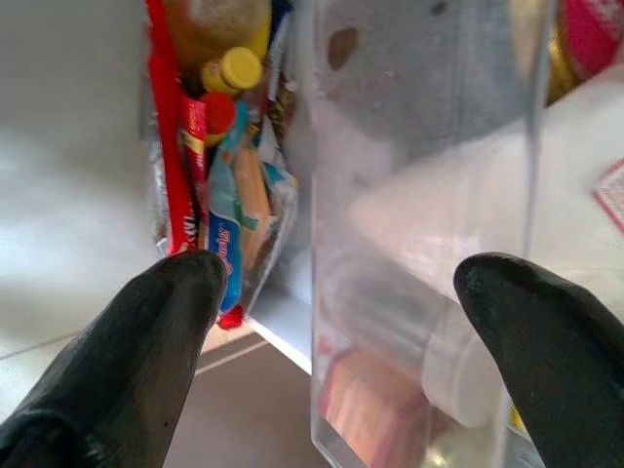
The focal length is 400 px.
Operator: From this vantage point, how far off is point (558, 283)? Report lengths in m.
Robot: 0.075 m
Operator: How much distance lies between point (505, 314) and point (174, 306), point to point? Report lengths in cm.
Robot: 6.6 cm
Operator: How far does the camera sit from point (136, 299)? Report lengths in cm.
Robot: 6.7 cm
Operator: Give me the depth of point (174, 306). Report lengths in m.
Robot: 0.071 m
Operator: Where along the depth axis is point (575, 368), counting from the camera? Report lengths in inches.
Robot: 2.5 in
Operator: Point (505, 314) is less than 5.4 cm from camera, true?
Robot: No
